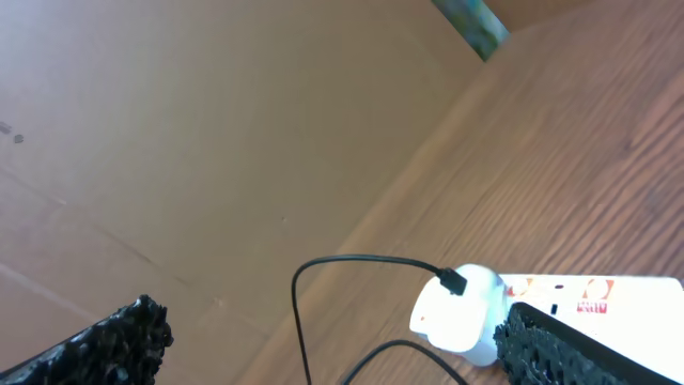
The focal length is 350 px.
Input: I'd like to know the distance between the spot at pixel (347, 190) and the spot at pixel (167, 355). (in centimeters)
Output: 44.3
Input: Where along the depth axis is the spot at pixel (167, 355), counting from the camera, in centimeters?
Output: 62.1
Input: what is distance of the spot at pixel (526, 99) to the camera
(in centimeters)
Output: 46.9
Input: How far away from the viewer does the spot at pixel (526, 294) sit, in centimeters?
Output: 25.5
